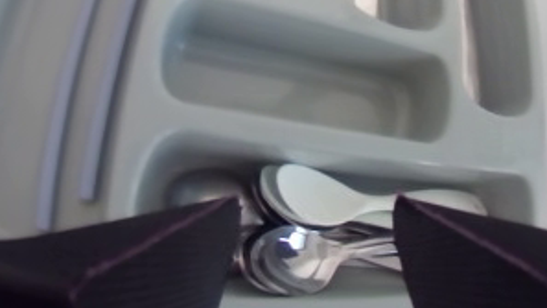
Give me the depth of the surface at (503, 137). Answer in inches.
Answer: 7.2in
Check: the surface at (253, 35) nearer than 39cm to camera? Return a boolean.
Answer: true
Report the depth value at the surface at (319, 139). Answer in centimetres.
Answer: 15.6cm
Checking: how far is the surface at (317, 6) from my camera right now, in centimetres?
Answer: 15.9cm
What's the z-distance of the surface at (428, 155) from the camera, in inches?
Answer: 6.7in
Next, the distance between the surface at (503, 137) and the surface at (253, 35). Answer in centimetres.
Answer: 12.9cm
